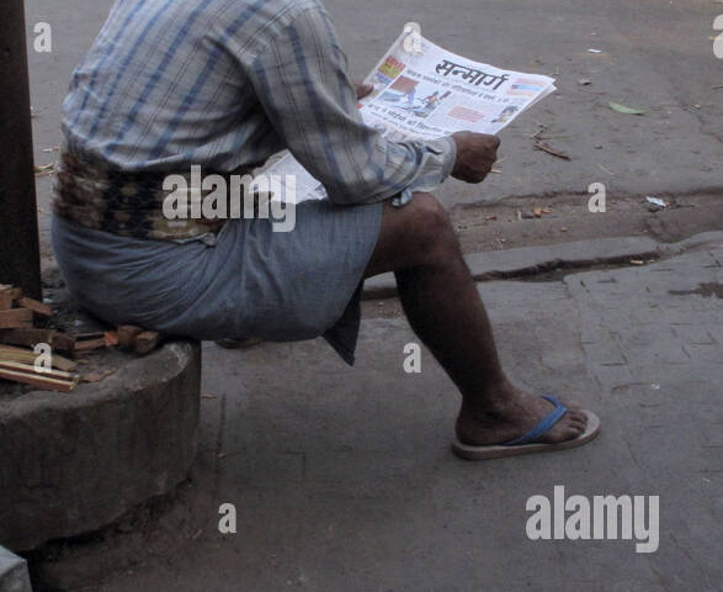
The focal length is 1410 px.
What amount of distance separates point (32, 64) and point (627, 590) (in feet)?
12.9

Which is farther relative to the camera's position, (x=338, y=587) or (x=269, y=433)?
(x=269, y=433)

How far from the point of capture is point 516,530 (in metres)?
3.15

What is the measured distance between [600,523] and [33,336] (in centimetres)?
131

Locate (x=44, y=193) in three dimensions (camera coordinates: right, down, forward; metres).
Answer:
(-1.10, -0.36, 4.81)

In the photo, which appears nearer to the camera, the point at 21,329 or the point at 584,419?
the point at 21,329

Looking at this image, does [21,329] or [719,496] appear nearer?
[21,329]

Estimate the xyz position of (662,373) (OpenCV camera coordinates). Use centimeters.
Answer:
(79, 20, 380)

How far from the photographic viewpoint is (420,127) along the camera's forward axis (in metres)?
3.21

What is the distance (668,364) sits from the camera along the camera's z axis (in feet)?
12.6

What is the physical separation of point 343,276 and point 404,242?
0.52 feet

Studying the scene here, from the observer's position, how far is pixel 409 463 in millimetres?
3392

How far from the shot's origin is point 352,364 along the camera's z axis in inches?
136

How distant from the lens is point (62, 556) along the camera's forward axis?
2848 millimetres

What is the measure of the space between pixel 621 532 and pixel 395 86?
117 centimetres

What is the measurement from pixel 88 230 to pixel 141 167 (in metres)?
0.19

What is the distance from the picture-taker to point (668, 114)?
19.0ft

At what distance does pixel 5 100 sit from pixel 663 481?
5.62 ft

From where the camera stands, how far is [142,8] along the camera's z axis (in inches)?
111

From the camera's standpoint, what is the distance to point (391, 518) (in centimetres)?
318

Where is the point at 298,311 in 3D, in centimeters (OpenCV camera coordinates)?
(-13, 3, 299)
